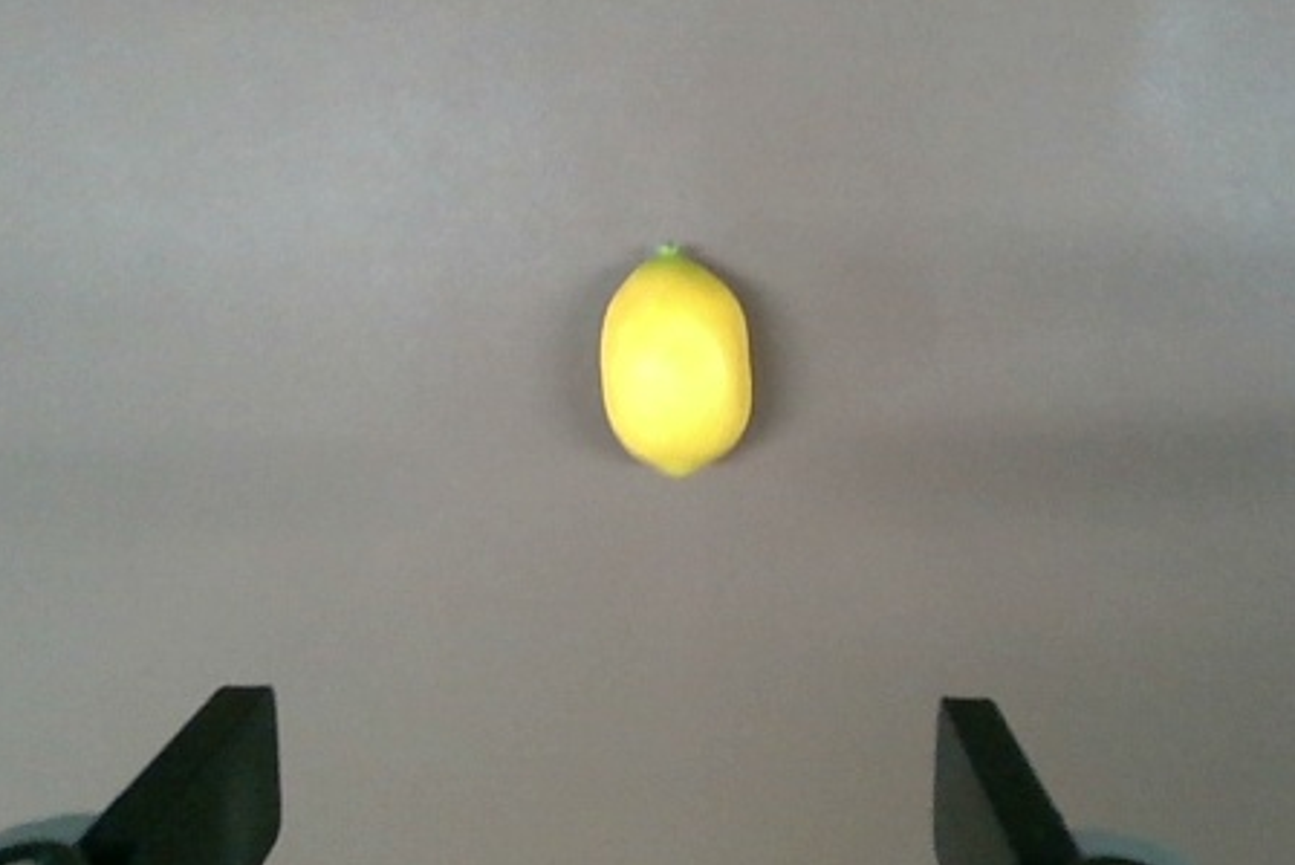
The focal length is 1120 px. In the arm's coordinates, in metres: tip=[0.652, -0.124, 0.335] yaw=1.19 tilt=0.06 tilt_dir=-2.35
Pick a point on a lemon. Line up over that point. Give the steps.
Lemon: at (674, 337)
Spot straight below the gripper: (697, 438)
Offset right in the image ≈ -0.008 m
Offset up in the image ≈ 0.041 m
Image right, in the arm's axes = (cos(yaw), sin(yaw)) = (cos(1.19), sin(1.19)) = (0.372, 0.928)
Image up, in the arm's axes = (-sin(yaw), cos(yaw)) = (-0.928, 0.372)
Move = offset right * image right + offset up * image up = -0.008 * (0.372, 0.928) + 0.041 * (-0.928, 0.372) = (-0.041, 0.008) m
Target = tip + move = (0.652, -0.124) + (-0.041, 0.008) = (0.611, -0.116) m
Length of the move = sqrt((-0.041)^2 + 0.008^2) = 0.042 m
Lined up to begin with (within 0.02 m)? 0.042 >= 0.02, so no
